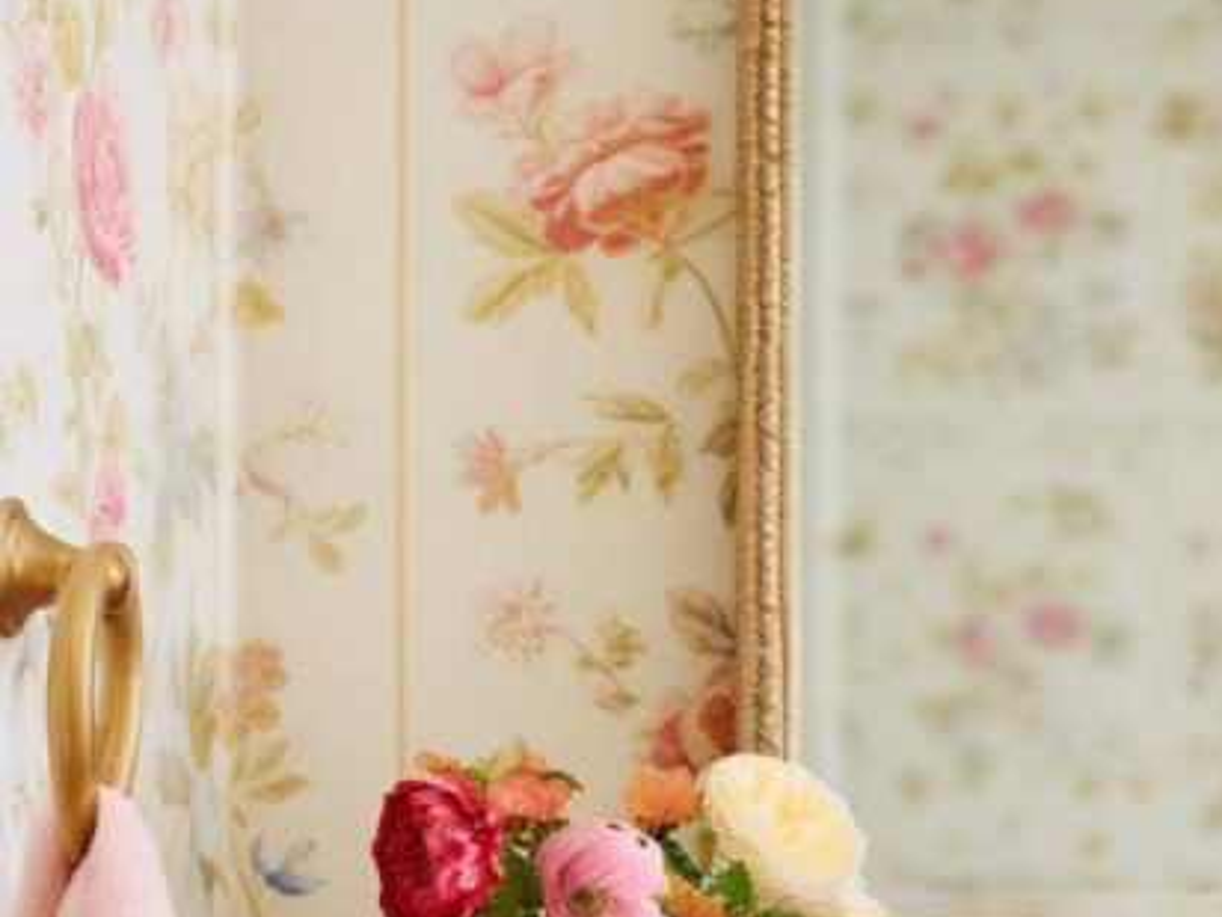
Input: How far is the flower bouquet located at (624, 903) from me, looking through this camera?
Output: 1.58 m
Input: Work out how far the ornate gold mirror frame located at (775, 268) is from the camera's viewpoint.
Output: 1.76 m
